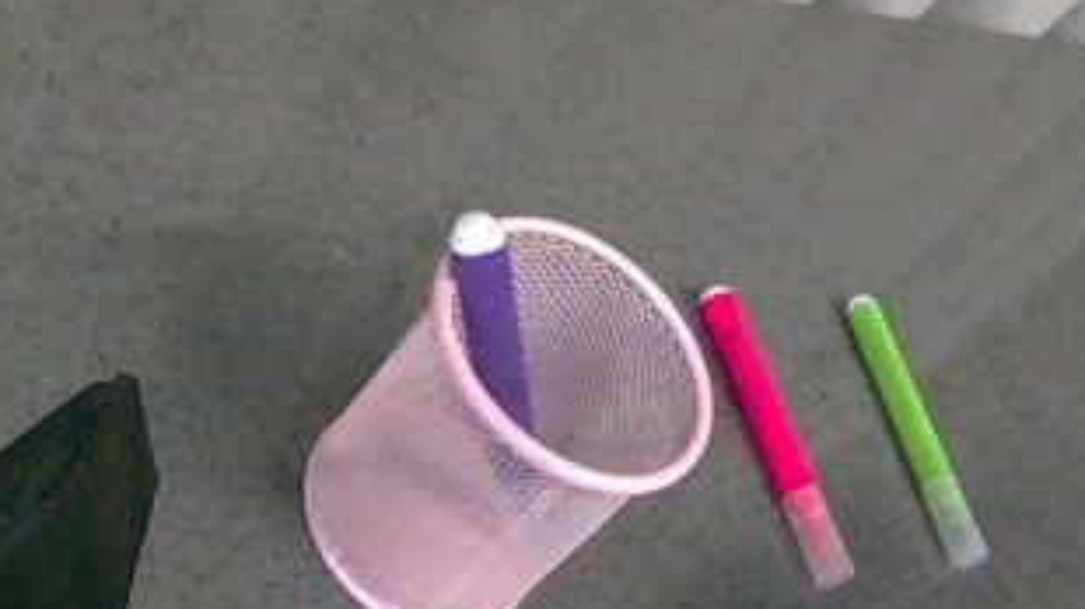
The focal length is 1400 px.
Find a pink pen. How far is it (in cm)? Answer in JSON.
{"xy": [764, 407], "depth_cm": 55.6}
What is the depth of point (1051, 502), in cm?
63.6
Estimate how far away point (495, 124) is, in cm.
60.2
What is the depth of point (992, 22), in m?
1.02
